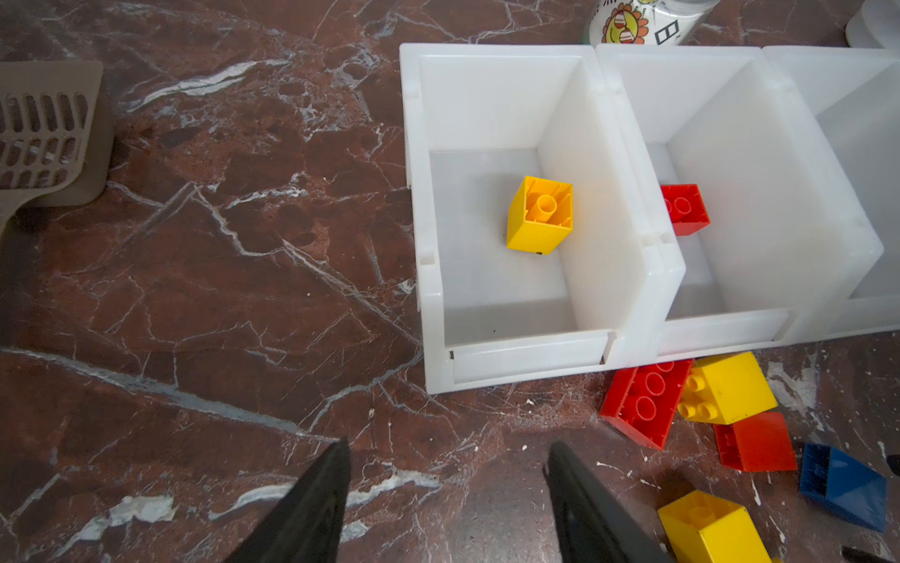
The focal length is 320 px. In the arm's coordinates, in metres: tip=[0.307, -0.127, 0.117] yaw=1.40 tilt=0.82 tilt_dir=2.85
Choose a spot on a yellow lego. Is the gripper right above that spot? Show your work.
Yellow lego: pixel (540, 214)
Going straight down, the gripper lands at: (427, 429)
Error right in the picture ≈ 0.067 m
Error up in the picture ≈ 0.119 m
Picture right, in the arm's axes = (cos(yaw), sin(yaw)) = (cos(1.40), sin(1.40)) = (0.170, 0.985)
Picture up, in the arm's axes = (-sin(yaw), cos(yaw)) = (-0.985, 0.170)
Move = error right * picture right + error up * picture up = 0.067 * (0.170, 0.985) + 0.119 * (-0.985, 0.170) = (-0.106, 0.086) m
New position = tip + move = (0.307, -0.127) + (-0.106, 0.086) = (0.201, -0.041) m
Distance to move = sqrt((-0.106)^2 + 0.086^2) = 0.136 m
Lined up (within 0.02 m)? 0.136 >= 0.02, so no
